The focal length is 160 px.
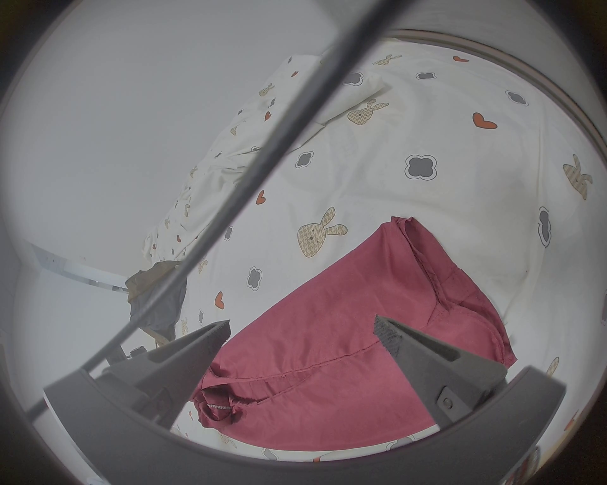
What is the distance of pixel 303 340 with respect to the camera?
0.192 meters

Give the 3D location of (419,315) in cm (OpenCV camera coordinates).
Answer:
(11.2, 6.9, 12.8)

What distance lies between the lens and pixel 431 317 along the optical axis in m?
0.121

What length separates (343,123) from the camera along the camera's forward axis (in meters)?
0.289

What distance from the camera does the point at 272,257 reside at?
0.982 ft

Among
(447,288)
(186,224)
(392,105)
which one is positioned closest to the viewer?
(447,288)

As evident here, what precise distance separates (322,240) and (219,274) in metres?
0.314

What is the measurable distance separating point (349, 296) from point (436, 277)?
94 millimetres

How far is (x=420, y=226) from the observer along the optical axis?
6.35 inches

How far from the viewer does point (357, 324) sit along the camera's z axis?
16.2 centimetres

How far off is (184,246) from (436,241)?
91.0 centimetres

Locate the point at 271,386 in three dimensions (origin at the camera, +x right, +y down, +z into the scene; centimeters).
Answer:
(-5.1, 23.0, 20.9)

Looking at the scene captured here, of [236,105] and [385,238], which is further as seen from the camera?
[236,105]

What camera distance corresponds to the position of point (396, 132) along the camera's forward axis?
0.696ft

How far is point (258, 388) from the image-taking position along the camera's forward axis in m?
0.221

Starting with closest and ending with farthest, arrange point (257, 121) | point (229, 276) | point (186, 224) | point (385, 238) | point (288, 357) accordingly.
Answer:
1. point (385, 238)
2. point (288, 357)
3. point (229, 276)
4. point (257, 121)
5. point (186, 224)

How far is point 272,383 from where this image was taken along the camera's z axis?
0.208 m

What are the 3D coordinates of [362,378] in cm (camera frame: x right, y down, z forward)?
(6.4, 14.6, 13.9)

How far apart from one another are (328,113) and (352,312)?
364mm

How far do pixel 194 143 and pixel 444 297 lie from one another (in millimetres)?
1141

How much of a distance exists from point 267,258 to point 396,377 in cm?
26.5

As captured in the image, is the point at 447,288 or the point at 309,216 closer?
the point at 447,288

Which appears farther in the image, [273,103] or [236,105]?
[236,105]
